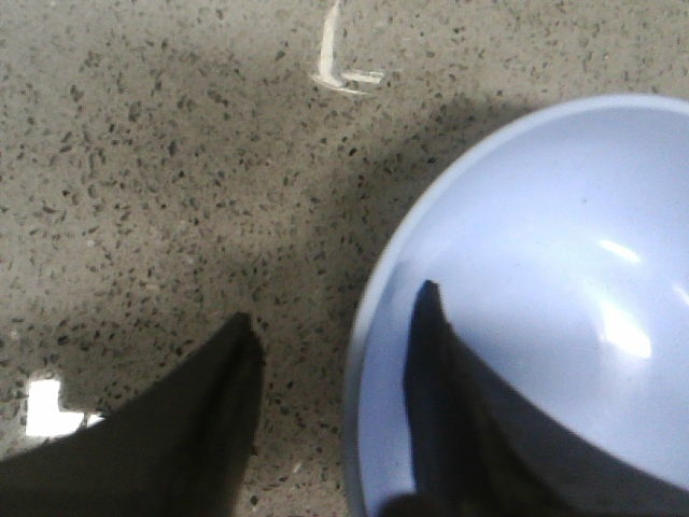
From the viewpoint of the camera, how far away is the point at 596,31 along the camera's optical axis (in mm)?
184

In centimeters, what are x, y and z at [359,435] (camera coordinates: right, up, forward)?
(0.3, -4.1, 10.8)

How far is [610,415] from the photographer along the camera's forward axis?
16.4 cm

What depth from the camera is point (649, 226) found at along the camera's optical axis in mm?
149

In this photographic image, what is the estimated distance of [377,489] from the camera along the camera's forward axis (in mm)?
128

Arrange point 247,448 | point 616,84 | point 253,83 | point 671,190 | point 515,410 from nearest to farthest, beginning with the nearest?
point 515,410, point 247,448, point 671,190, point 253,83, point 616,84

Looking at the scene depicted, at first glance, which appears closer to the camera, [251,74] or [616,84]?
[251,74]

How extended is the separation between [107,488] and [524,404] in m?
0.061

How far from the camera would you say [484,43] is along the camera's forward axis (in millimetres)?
175

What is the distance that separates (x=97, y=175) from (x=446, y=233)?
9.8 centimetres

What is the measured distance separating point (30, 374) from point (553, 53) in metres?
0.187

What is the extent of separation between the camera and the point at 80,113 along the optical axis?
0.487 ft

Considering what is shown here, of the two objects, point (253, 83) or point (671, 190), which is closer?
point (671, 190)

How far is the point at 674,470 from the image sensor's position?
161 mm

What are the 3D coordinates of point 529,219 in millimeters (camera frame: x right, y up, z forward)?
(53, 4, 152)

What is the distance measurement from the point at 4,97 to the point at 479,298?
145mm

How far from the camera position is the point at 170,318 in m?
0.149

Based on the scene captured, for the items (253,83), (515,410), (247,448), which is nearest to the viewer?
(515,410)

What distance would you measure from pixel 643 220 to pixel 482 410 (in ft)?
0.310

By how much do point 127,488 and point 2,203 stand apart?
11.1cm

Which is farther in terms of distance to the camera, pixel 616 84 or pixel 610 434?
pixel 616 84

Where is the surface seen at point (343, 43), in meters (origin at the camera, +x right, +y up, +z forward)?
(0.000, 0.059, 0.165)

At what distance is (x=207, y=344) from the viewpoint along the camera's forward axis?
0.336 feet
